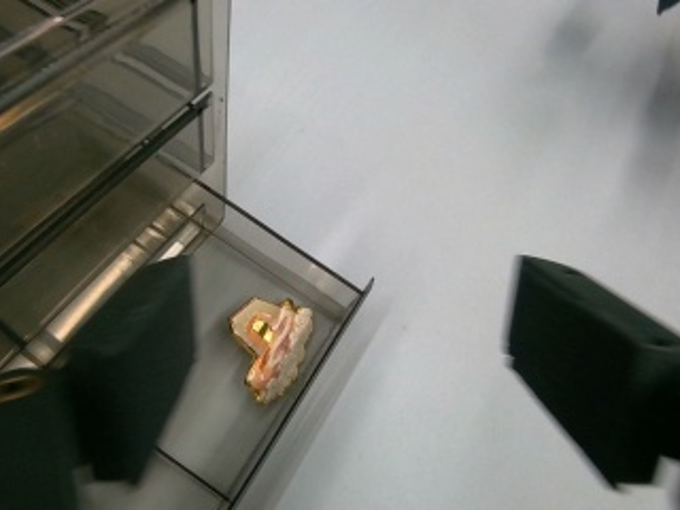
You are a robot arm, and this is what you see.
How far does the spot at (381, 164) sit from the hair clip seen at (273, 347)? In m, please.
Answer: 0.108 m
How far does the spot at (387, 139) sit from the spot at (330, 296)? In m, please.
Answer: 0.095 m
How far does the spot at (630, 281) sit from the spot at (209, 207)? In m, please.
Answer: 0.194 m
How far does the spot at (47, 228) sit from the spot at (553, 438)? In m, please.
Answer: 0.181 m
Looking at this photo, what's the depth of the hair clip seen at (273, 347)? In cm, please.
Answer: 15.8 cm
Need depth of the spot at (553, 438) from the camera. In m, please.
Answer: 0.177 m
